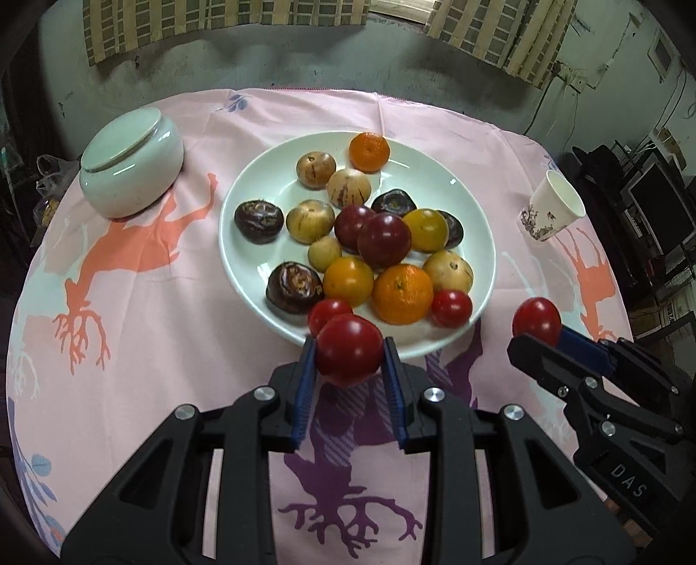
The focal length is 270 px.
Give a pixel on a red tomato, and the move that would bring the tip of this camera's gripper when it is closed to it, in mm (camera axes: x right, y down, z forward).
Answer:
[349,350], offset (1, -5, -25)

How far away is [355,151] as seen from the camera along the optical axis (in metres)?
0.268

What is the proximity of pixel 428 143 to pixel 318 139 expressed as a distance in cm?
16.5

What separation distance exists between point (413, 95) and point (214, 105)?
725mm

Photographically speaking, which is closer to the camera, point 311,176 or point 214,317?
point 214,317

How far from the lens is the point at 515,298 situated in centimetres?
24.8

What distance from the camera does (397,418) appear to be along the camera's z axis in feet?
0.252

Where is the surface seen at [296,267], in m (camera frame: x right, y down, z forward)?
(-0.038, -0.007, 0.196)

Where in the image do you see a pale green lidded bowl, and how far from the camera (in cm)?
(131, 172), 18.3 cm

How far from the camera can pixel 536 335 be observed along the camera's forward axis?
0.345 ft

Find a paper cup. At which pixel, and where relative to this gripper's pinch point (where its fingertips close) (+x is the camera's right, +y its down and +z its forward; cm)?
(551, 213), offset (23.9, -10.8, 11.0)

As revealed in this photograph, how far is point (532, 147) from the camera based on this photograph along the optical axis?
0.407 m

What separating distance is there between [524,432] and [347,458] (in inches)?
5.80

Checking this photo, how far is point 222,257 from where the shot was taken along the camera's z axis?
0.606ft

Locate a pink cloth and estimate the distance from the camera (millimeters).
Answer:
(131, 304), 180 millimeters

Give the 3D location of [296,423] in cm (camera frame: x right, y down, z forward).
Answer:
(-1.6, 4.5, 7.1)

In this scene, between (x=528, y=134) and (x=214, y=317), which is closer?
(x=214, y=317)

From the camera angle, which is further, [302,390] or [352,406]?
[352,406]

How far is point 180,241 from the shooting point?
0.215 m

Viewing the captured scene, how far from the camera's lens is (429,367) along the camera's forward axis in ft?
0.668

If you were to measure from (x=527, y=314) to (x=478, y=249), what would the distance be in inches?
5.78

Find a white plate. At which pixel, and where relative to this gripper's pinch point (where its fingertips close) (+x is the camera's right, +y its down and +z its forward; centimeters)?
(435, 174), offset (10.2, -15.3, 15.2)
